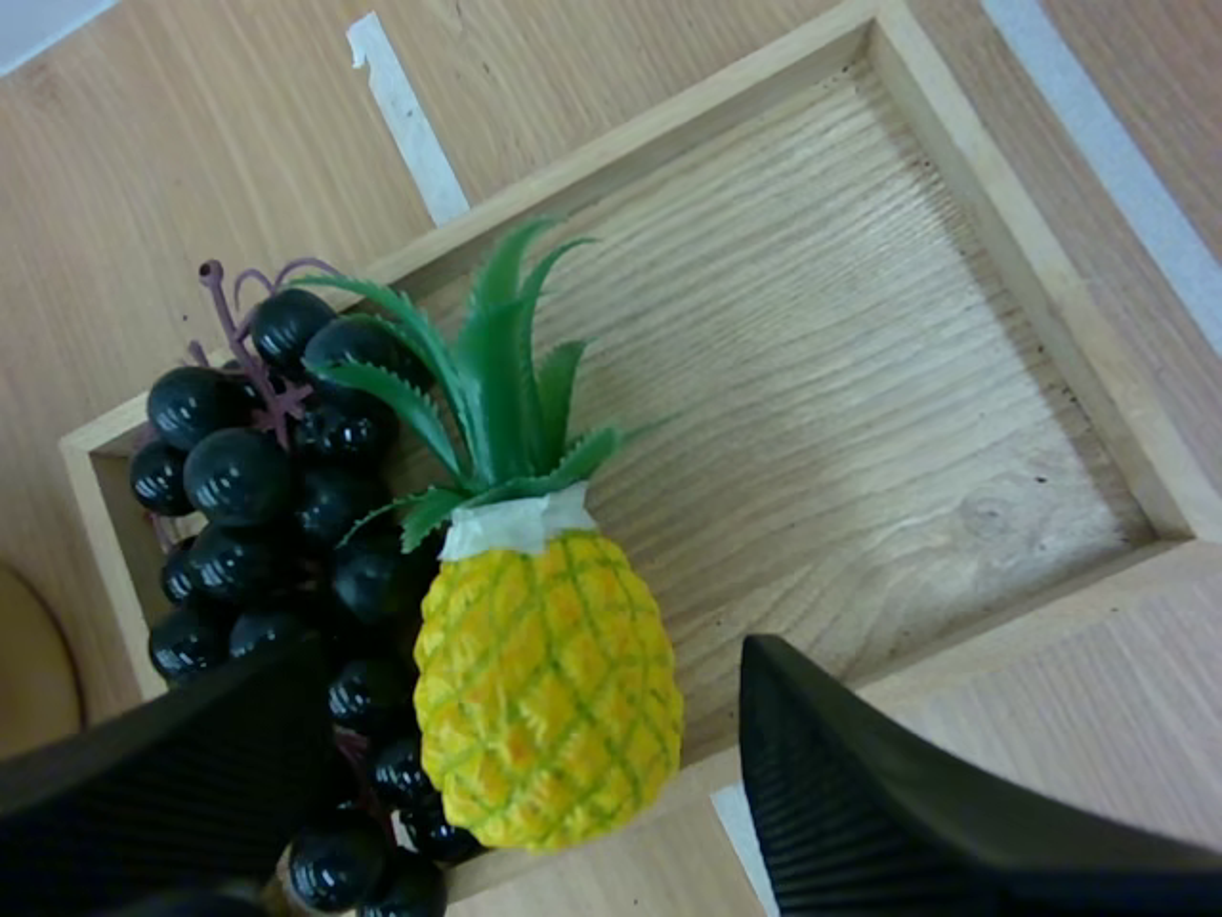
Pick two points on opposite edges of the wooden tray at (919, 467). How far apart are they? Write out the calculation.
True size ≈ 15.7 cm
Edges: (647, 114), (956, 678)
Apparent size = sqrt((956 - 647)^2 + (678 - 114)^2) = 643 px
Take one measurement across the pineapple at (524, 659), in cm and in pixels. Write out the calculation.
True size ≈ 10.2 cm
Edges: (456, 341), (564, 847)
Apparent size = sqrt((564 - 456)^2 + (847 - 341)^2) = 517 px
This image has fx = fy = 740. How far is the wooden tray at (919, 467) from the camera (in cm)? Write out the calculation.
Depth = focal length * true size / apparent size = 740 * 15.7 / 643 = 18.1 cm
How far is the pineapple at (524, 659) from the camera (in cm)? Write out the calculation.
Depth = focal length * true size / apparent size = 740 * 10.2 / 517 = 14.6 cm
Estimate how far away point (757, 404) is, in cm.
19.5
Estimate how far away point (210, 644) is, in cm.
16.8
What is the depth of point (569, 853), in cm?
20.0
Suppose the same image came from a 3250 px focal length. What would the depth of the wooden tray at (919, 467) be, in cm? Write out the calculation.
Depth = focal length * true size / apparent size = 3250 * 15.7 / 643 = 79.4 cm
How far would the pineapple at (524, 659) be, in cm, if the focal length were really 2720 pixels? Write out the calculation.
Depth = focal length * true size / apparent size = 2720 * 10.2 / 517 = 53.7 cm
